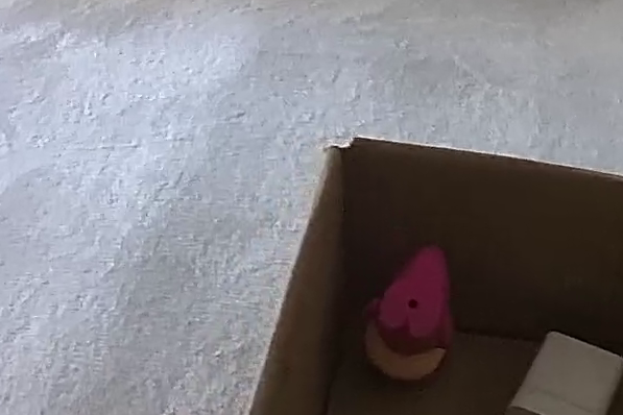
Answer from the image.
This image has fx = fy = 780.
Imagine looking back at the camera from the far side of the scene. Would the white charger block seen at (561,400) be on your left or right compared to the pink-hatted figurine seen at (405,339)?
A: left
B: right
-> A: left
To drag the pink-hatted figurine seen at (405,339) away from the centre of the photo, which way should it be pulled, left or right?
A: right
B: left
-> A: right
